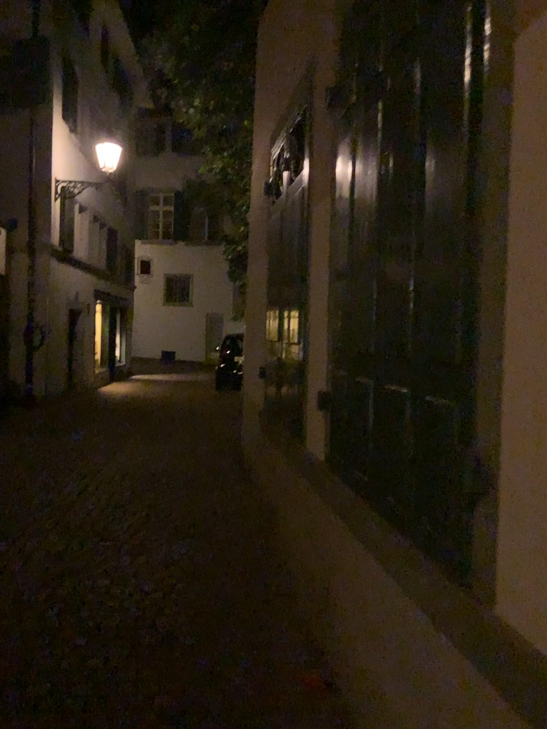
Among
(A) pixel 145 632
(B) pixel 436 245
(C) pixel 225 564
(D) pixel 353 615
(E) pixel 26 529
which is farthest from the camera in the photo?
(E) pixel 26 529

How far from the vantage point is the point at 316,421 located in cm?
317

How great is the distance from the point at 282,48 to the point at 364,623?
3955mm

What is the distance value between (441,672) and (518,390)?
0.84m

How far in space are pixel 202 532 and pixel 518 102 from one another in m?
3.80

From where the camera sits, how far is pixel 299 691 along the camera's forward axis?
255 cm

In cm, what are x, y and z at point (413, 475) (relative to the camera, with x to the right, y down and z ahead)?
(44, 38, 192)

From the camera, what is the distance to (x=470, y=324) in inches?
61.7

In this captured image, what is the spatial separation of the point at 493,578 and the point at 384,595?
0.73m

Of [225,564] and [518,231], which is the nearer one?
[518,231]

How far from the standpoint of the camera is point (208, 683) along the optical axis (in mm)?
2596

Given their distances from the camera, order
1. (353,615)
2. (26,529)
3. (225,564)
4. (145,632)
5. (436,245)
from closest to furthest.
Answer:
(436,245), (353,615), (145,632), (225,564), (26,529)

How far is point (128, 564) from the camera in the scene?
3859 millimetres

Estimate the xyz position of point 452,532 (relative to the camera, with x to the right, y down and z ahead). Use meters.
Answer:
(0.49, 0.48, 1.64)

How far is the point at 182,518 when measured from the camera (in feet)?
15.7

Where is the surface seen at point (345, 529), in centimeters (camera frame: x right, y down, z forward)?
(31, 73, 257)

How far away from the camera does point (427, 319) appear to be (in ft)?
5.99

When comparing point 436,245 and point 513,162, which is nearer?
point 513,162

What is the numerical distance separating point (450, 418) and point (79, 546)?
324 centimetres

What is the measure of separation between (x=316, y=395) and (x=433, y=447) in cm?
143

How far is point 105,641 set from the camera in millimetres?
2941

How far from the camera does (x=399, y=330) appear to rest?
208cm
